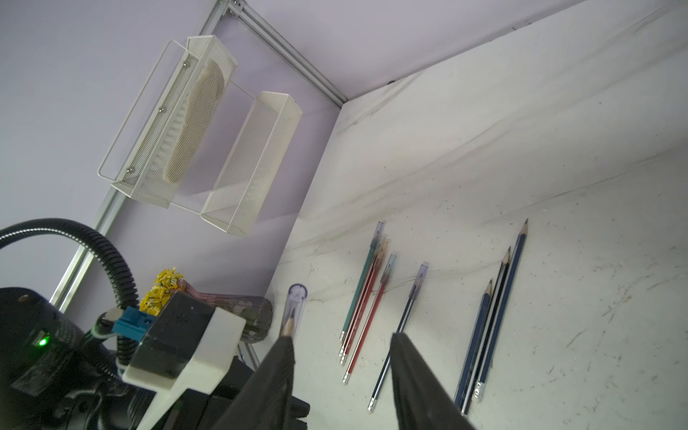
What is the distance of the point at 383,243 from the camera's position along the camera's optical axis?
419 mm

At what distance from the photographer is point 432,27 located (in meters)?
0.469

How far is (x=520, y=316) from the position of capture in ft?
0.803

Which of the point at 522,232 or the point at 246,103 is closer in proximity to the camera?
the point at 522,232

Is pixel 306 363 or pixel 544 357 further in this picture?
pixel 306 363

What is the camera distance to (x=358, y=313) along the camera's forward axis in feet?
1.305

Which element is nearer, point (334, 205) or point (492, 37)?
point (492, 37)

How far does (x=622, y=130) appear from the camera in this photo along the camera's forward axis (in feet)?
0.781

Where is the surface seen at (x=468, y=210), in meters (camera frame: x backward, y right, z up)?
(-0.327, 0.175, -0.001)

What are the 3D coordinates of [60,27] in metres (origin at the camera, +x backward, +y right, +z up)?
(-0.458, -0.532, 0.324)

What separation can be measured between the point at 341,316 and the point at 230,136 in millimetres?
501

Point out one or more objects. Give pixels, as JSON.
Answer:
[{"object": "clear protective cover", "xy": [296, 295]}]

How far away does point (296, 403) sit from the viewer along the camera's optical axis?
197mm

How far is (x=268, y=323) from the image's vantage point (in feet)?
1.996

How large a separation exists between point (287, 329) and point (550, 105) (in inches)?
14.93

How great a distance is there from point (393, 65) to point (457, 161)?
0.348 metres

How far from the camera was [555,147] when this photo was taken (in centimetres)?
27.7

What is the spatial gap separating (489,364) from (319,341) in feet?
0.958
